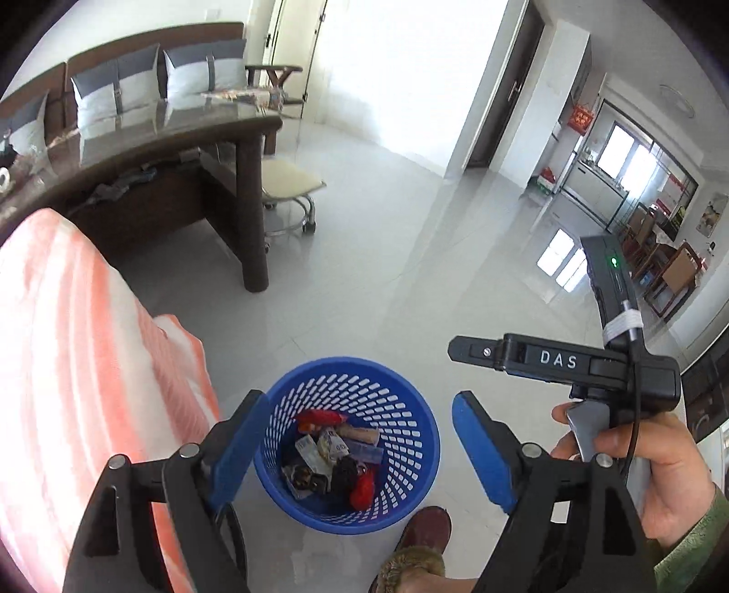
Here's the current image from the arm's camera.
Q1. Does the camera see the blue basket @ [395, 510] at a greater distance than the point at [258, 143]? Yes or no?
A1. No.

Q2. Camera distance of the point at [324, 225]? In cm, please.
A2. Approximately 105.6 cm.

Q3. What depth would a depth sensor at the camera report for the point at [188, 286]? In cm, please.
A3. Approximately 71.7 cm.

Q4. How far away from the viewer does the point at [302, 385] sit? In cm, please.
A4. Approximately 40.3 cm.

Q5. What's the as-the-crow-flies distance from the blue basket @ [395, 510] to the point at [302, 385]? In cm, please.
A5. Approximately 22.4 cm.

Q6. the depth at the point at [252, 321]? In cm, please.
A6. Approximately 70.0 cm.

